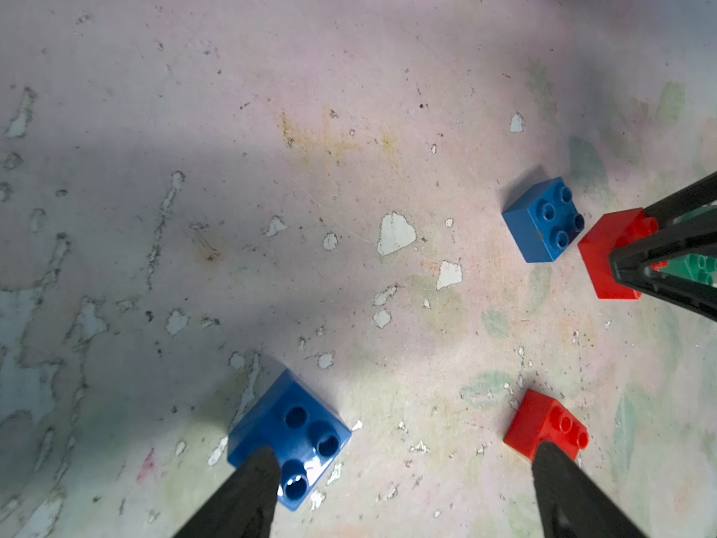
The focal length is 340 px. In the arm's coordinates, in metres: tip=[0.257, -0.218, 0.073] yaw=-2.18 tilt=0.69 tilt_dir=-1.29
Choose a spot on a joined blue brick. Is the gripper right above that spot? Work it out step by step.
Joined blue brick: at (288, 424)
Going straight down, the gripper lands at: (341, 384)
Offset right in the image ≈ -0.026 m
Offset up in the image ≈ -0.003 m
Image right, in the arm's axes = (cos(yaw), sin(yaw)) = (cos(-2.18), sin(-2.18)) = (-0.572, -0.820)
Image up, in the arm's axes = (-sin(yaw), cos(yaw)) = (0.820, -0.572)
Move = offset right × image right + offset up × image up = -0.026 × (-0.572, -0.820) + (-0.003) × (0.820, -0.572) = (0.012, 0.023) m
Target = tip + move = (0.257, -0.218) + (0.012, 0.023) = (0.269, -0.195) m
Distance to move = √(0.012² + 0.023²) = 0.026 m
Lined up (within 0.02 m)? 0.026 ≥ 0.02, so no
